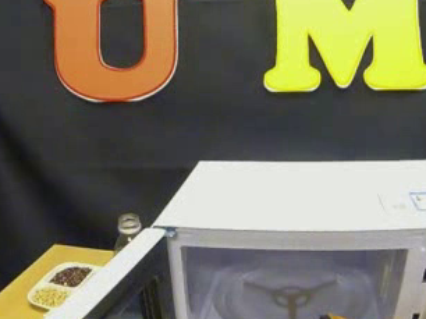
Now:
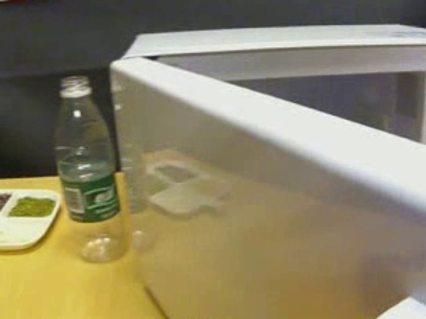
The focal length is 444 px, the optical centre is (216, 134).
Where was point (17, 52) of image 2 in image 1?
[112, 147]
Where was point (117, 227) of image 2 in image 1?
out of view
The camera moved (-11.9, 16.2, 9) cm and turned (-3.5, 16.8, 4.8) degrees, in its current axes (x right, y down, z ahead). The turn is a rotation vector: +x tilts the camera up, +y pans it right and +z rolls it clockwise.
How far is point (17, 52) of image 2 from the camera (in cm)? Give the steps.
In image 1: (112, 147)
Lens distortion: too large to triangulate
Depth by eye ≈ 67.8 cm
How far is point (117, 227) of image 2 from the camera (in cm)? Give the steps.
In image 1: out of view, so can't triangulate
Depth by eye ≈ 44.8 cm
